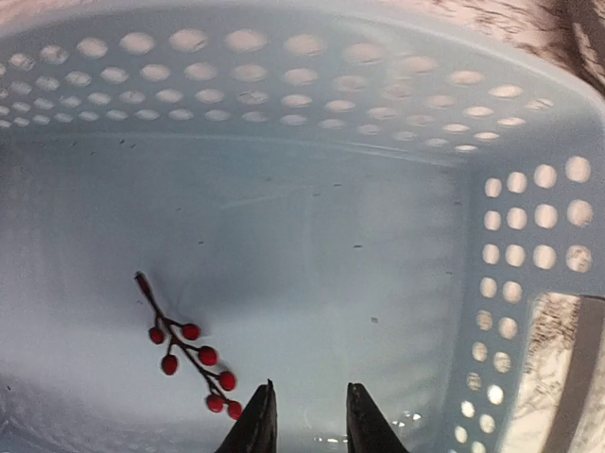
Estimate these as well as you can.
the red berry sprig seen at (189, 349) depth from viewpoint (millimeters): 131
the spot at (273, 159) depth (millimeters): 137
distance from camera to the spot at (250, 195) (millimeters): 136
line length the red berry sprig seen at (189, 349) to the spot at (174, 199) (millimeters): 68
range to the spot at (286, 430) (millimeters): 135
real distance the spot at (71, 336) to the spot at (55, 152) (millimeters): 96
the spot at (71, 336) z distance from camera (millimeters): 126
